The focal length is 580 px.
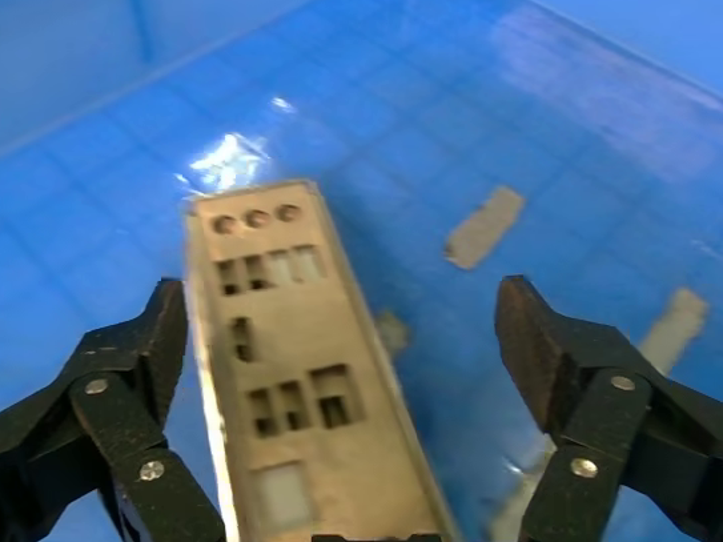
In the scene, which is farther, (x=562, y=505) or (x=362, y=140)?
(x=362, y=140)

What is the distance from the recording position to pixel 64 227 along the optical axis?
225mm

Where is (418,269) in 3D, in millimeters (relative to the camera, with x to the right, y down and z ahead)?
(22, -1, 234)

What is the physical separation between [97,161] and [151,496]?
199mm

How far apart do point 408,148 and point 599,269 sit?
95 millimetres

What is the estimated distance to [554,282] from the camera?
0.238m

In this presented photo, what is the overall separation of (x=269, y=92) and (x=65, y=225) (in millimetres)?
113

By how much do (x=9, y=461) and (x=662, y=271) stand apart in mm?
237

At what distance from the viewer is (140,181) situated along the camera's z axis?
241mm

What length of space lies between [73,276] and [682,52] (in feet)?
0.970

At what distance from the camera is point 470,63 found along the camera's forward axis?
29.6 cm

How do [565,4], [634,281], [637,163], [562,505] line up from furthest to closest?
[565,4]
[637,163]
[634,281]
[562,505]

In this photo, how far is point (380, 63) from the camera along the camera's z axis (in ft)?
0.956

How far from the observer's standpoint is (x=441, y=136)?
0.271 m

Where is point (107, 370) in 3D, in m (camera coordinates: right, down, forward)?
(-0.052, 0.021, 0.114)

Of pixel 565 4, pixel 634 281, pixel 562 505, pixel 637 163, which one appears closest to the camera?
pixel 562 505

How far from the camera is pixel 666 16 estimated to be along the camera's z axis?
0.931 feet

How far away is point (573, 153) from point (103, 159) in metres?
0.211

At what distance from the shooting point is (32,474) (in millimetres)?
97

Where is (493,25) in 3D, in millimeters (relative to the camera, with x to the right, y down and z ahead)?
(68, -129, 312)

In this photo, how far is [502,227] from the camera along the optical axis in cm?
24.9

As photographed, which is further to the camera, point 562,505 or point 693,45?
point 693,45

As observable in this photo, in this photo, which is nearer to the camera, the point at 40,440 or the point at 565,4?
the point at 40,440
